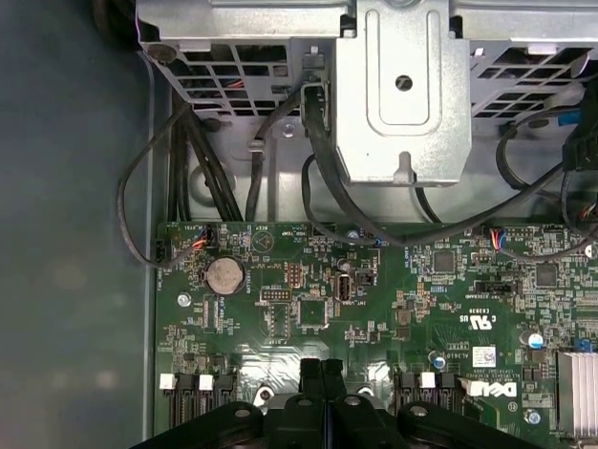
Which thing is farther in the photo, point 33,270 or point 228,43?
point 228,43

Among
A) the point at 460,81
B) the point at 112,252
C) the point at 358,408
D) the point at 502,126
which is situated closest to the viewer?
the point at 358,408

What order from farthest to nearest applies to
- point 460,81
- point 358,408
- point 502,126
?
point 502,126 > point 460,81 > point 358,408

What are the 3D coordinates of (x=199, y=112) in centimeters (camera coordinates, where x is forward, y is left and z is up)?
(21.6, 5.7, 6.4)

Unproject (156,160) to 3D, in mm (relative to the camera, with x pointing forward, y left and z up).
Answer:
(216, 81, 36)

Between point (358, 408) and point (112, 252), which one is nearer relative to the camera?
point (358, 408)

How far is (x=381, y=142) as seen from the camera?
13.4cm

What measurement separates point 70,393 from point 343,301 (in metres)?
0.13

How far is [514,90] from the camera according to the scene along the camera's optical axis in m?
0.18

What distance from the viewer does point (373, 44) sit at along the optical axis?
0.446ft

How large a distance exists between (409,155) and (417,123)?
0.46 inches

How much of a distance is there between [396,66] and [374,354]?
15.0cm

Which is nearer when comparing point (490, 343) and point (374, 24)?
point (374, 24)

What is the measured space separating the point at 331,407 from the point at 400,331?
0.11 metres

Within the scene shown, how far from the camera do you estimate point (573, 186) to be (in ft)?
0.73

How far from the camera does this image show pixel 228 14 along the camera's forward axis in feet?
0.46

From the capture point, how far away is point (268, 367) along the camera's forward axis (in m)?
0.21

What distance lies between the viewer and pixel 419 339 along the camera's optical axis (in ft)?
0.69

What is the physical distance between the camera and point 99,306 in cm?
15.9

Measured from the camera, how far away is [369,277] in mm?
211

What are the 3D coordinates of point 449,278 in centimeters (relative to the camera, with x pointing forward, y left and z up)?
(21.2, -8.5, -3.0)

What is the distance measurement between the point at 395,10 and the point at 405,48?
1.5 cm

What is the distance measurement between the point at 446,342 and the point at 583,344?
7.3 cm
